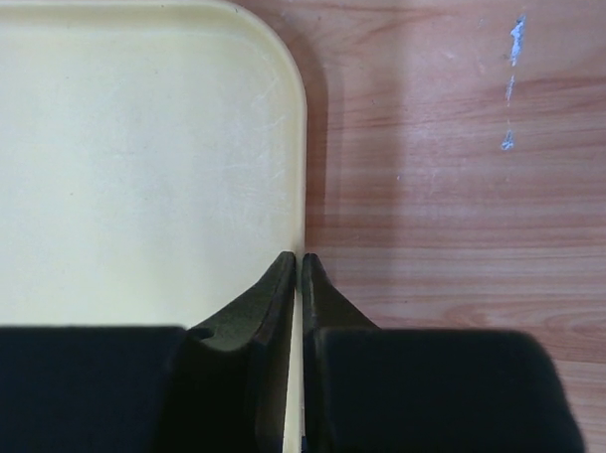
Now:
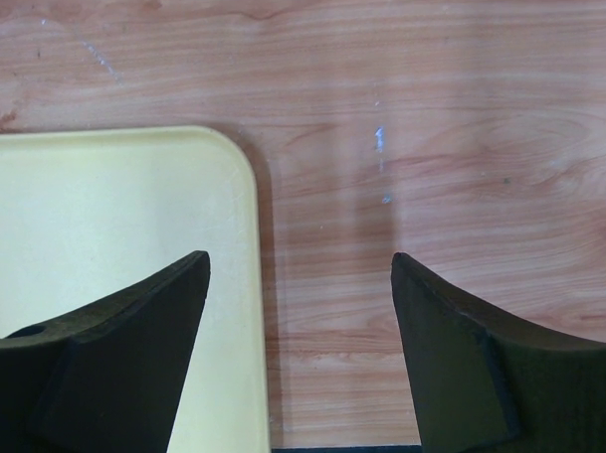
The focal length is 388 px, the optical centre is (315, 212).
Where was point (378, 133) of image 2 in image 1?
[516, 31]
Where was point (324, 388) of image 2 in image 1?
hidden
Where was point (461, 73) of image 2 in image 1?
out of view
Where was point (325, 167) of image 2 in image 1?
[417, 84]
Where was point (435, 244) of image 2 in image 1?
[568, 219]
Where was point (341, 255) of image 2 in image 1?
[422, 221]
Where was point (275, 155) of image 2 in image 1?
[337, 58]
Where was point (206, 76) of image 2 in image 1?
out of view
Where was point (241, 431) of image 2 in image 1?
hidden
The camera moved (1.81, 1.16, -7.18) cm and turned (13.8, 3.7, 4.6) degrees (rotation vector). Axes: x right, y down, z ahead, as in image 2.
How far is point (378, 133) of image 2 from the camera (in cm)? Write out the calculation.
Match in image 1: (516, 31)
Lens distortion: small
Corrected for the turn = (516, 31) rotated by (-13.8, -3.7, -4.6) degrees = (461, 126)
Disparity in x = 461 − 378 = 83 px
Pixels from centre = 461 − 315 = 146 px
Depth = (focal length × move right − pixels from centre × move ahead) ÷ disparity = (388 × 1.81 − 146 × (-7.18)) ÷ 83 = (702.28 − (-1048.28)) ÷ 83 = 1750.56 ÷ 83 = 21.1 cm
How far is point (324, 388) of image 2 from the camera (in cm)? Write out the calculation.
Match in image 1: hidden, so can't triangulate
Depth ≈ 22.3 cm
